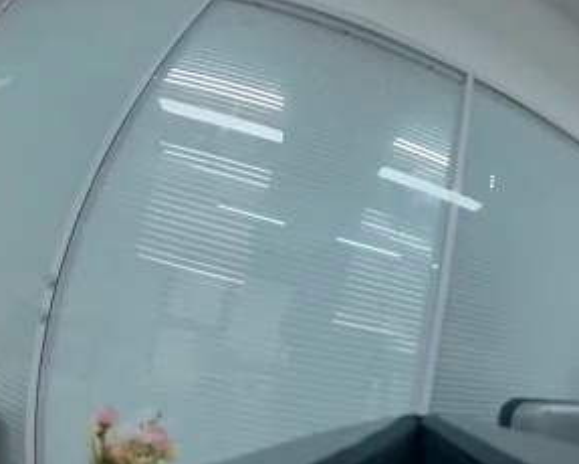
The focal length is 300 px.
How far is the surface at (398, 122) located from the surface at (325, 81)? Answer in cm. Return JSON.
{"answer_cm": 30.0}

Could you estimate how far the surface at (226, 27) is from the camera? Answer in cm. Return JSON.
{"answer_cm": 113.2}

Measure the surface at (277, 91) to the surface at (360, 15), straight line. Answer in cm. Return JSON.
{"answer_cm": 54.6}

